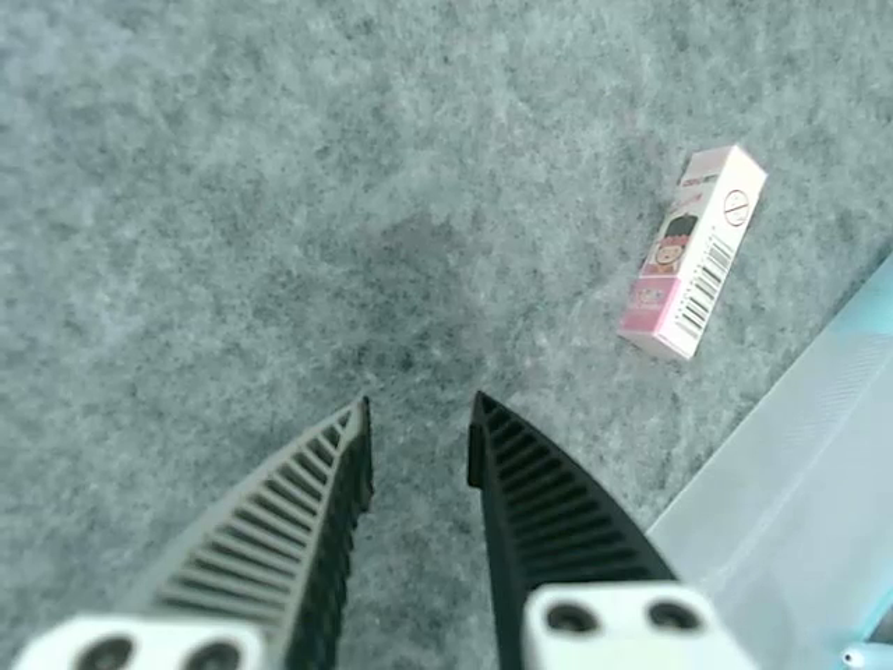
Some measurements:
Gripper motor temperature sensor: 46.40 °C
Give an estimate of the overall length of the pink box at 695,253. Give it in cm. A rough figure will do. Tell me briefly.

The longest visible dimension of the pink box at 695,253 is 7 cm.

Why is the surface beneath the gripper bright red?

The surface beneath the gripper is not bright red; it is a mottled grey.

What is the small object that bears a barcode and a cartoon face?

It is a small pink and white box, possibly an eraser in its sleeve.

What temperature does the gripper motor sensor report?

The gripper motor sensor reports a temperature of 46.40 °C.

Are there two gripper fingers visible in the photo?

Yes, two are visible.

